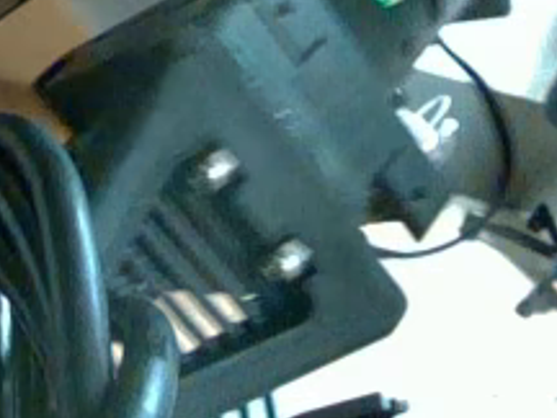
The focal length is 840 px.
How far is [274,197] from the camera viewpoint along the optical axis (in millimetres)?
146

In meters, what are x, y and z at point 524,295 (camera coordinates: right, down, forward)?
(0.750, 0.266, 2.839)

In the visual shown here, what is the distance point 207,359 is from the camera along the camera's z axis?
146mm

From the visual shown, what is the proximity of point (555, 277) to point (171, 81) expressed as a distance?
291.2cm

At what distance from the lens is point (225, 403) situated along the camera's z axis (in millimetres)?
147

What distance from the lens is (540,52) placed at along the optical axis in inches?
109.69

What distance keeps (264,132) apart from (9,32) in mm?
734

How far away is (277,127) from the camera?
0.143 m

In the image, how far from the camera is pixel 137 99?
135 millimetres

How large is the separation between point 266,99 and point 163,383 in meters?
0.069

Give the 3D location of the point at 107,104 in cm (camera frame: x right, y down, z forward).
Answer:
(-3.0, -1.8, 14.5)

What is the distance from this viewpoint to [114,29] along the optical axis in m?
0.181

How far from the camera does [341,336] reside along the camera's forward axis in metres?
0.154

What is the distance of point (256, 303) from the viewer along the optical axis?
0.153 metres

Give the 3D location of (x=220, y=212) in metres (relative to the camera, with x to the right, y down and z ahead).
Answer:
(-0.010, 0.001, 0.146)
